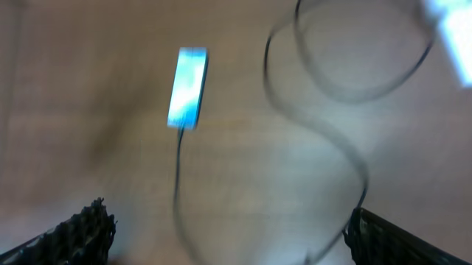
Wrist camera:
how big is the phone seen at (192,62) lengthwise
180 millimeters

